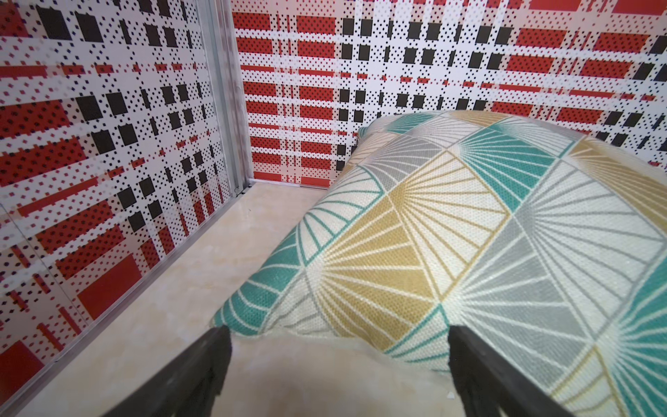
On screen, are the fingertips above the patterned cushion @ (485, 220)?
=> No.
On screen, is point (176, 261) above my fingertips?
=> Yes.
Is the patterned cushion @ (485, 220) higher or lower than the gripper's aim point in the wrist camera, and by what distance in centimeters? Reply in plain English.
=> That's 1.2 cm up, gripper frame.
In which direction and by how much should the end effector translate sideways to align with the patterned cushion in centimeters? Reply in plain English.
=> I'd say 9.5 cm to the right.
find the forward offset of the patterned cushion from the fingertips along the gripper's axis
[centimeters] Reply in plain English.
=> Around 6.8 cm forward.
